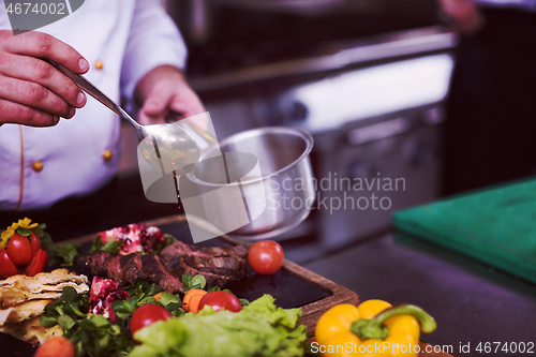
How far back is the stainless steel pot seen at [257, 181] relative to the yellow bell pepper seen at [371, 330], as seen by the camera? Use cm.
approx. 11.8 centimeters

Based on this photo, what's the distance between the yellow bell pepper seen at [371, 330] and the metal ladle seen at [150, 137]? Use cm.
approx. 28.2 centimeters

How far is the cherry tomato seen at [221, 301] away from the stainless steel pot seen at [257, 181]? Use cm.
approx. 12.4 centimeters

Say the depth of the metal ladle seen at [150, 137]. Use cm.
approx. 71.0 centimeters

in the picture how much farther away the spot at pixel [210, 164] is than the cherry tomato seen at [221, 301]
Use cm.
approx. 13.7 centimeters

